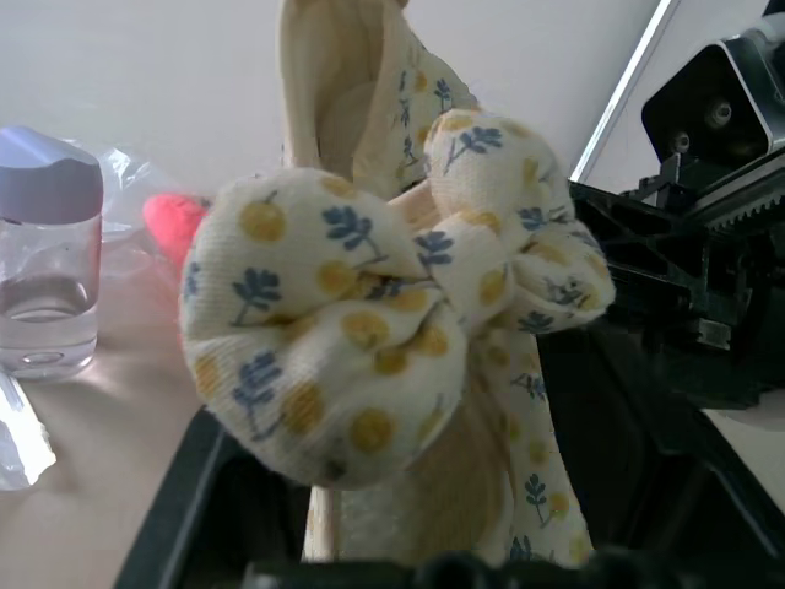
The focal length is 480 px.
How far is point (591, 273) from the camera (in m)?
0.070
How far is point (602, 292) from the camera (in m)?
0.070
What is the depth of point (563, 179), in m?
0.075
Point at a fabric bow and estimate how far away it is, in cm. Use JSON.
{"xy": [331, 315], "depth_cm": 5.8}
